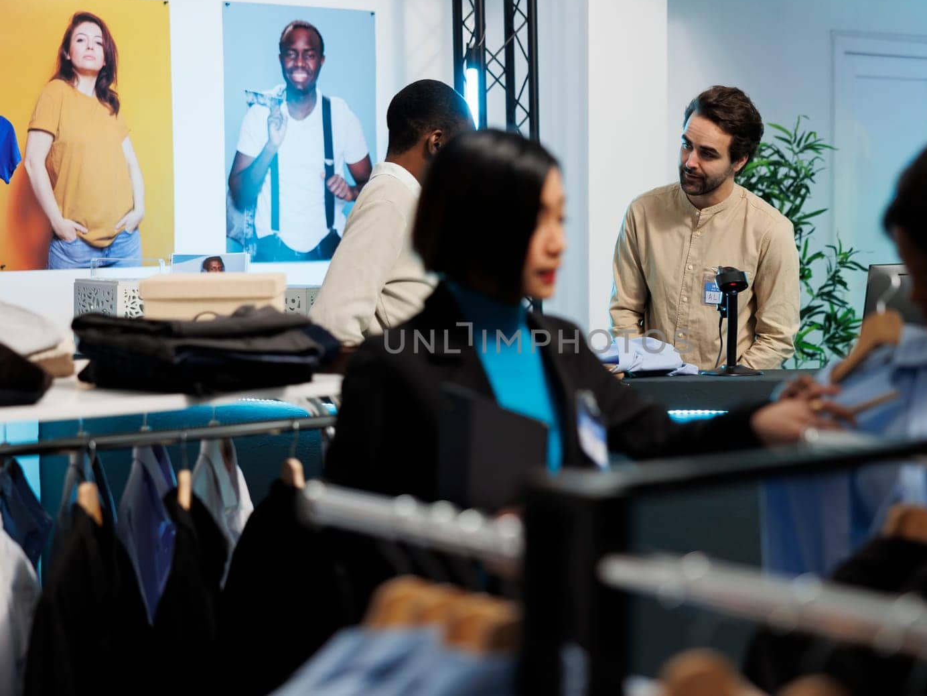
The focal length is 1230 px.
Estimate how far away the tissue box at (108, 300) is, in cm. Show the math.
Edges: (73, 301), (142, 301)
Physical span ≈ 23.9 cm
Span in the image = 142 − 73 = 69 px
Distance from the camera = focal length × physical span ÷ span in the image = 1230 × 23.9 ÷ 69 = 426.0 cm
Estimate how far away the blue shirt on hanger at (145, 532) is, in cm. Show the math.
Edges: (156, 446), (152, 618)
Physical span ≈ 30.5 cm
Span in the image = √((156 − 152)² + (618 − 446)²) = 172 px
Distance from the camera = focal length × physical span ÷ span in the image = 1230 × 30.5 ÷ 172 = 218.1 cm
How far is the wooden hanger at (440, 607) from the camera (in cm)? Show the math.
Edges: (419, 599), (467, 599)
Physical span ≈ 4.5 cm
Span in the image = 467 − 419 = 48 px
Distance from the camera = focal length × physical span ÷ span in the image = 1230 × 4.5 ÷ 48 = 115.3 cm
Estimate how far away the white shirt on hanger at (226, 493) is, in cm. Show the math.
Edges: (203, 441), (236, 544)
Physical span ≈ 19.8 cm
Span in the image = √((236 − 203)² + (544 − 441)²) = 108 px
Distance from the camera = focal length × physical span ÷ span in the image = 1230 × 19.8 ÷ 108 = 225.5 cm
